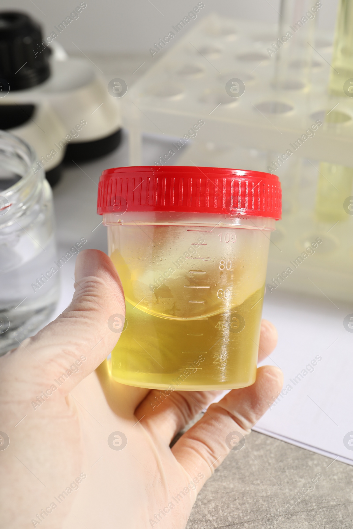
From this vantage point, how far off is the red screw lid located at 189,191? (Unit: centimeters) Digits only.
24.5
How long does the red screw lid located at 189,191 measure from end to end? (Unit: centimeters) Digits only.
6.2
